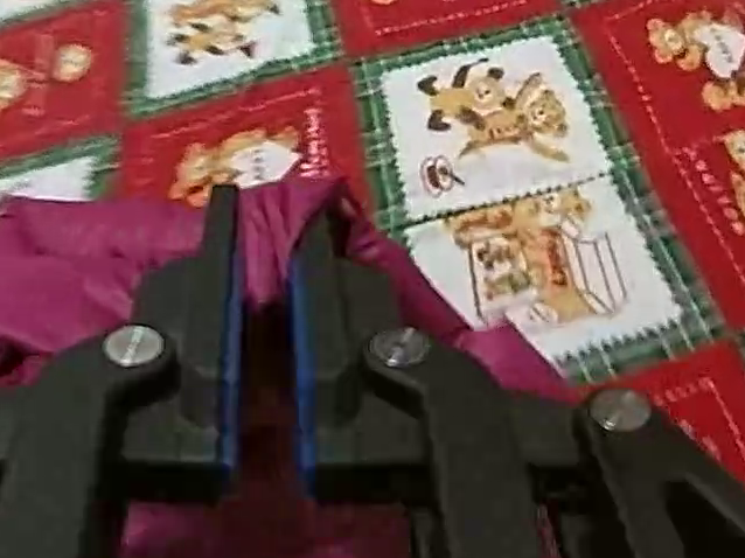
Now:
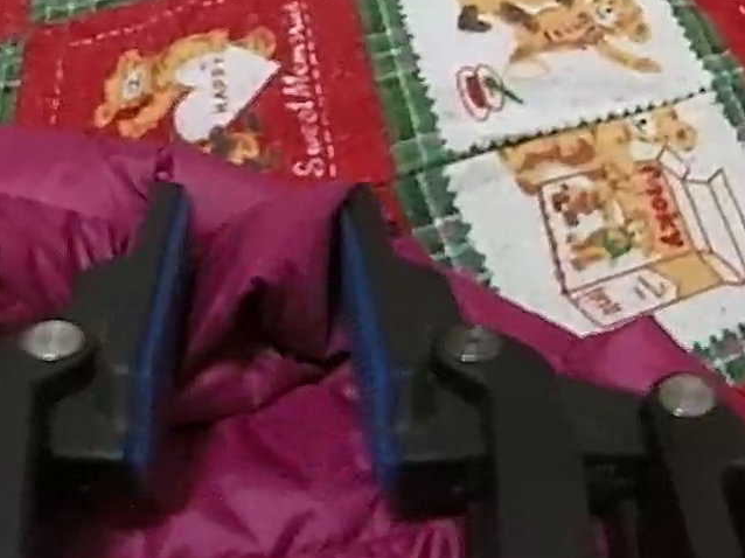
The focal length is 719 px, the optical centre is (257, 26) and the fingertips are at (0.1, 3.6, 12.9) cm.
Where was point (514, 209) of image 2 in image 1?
[450, 258]
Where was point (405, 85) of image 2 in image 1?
[385, 171]
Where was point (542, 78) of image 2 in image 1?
[480, 166]
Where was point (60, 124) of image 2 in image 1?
[147, 196]
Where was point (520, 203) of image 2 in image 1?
[455, 254]
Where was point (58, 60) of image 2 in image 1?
[145, 149]
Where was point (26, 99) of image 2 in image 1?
[123, 179]
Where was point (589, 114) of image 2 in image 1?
[511, 193]
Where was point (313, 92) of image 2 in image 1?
[322, 176]
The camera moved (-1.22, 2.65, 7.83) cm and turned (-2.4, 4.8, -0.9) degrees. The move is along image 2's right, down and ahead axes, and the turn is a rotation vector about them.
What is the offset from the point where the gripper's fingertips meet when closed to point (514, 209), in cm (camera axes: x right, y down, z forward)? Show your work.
Match in image 1: (450, 258)
Lens distortion: noticeable, but triangulation still works here
Without the rotation = (450, 258) rotated by (2.4, -4.8, 0.9) degrees = (381, 224)
Shift in x = 381 − 514 = -133 px
Pixels from centre = 381 − 257 = 124 px
Depth = (focal length × move right − pixels from centre × move ahead) / shift = (719 × (-1.22) − 124 × 7.83) / (-133) = (-877.18 − 970.92) / (-133) = -1848.1 / (-133) = 13.9 cm
Right of the camera ≈ 5.3 cm
Down from the camera ≈ 3.8 cm
Offset = (right, down, depth) − fingertips = (5.3, 3.8, 13.9) − (0.1, 3.6, 12.9) = (5.2, 0.2, 1.0) cm
Would the fingertips close on that exact spot? no
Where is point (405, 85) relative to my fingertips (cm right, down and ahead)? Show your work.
Match in image 1: (385, 171)
Lens distortion: small
Without the rotation = (385, 171) rotated by (2.4, -4.8, 0.9) degrees = (321, 140)
Shift in x = 321 − 405 = -84 px
Pixels from centre = 321 − 257 = 64 px
Depth = (focal length × move right − pixels from centre × move ahead) / shift = (719 × (-1.22) − 64 × 7.83) / (-84) = (-877.18 − 501.12) / (-84) = -1378.3 / (-84) = 16.4 cm
Right of the camera = (x − centre x) × depth / focal length = (405 − 257) × 16.4 / 719 = 3.4 cm
Down from the camera = (y − centre y) × depth / focal length = (85 − 26) × 16.4 / 719 = 1.3 cm
Offset = (right, down, depth) − fingertips = (3.4, 1.3, 16.4) − (0.1, 3.6, 12.9) = (3.3, -2.3, 3.5) cm
Would the fingertips close on that exact spot? no
